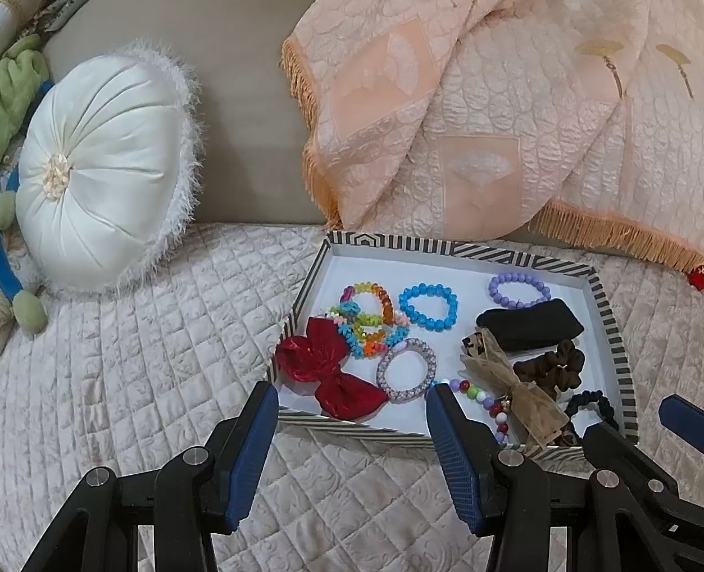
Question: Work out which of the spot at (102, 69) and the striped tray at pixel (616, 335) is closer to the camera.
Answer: striped tray at pixel (616, 335)

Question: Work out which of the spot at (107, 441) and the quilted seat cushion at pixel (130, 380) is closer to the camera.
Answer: spot at (107, 441)

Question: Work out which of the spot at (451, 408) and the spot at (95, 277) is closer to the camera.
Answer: spot at (451, 408)

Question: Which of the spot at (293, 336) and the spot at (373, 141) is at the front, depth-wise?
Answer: spot at (293, 336)

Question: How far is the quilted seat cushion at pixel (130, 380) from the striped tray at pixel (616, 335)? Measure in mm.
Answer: 517

